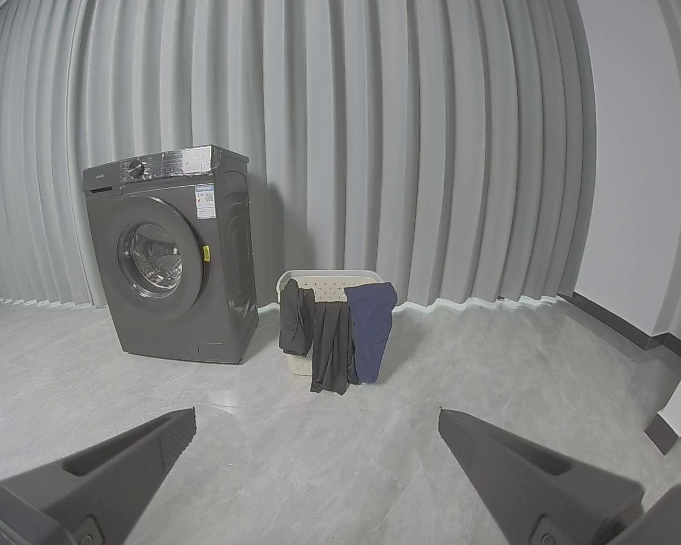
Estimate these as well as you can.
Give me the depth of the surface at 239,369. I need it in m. That's 0.974 m.
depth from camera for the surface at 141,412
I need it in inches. Depth: 26.7 in.
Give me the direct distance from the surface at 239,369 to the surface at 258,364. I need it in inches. Roughly 3.2 in in a straight line.
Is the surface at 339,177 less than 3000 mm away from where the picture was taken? Yes.
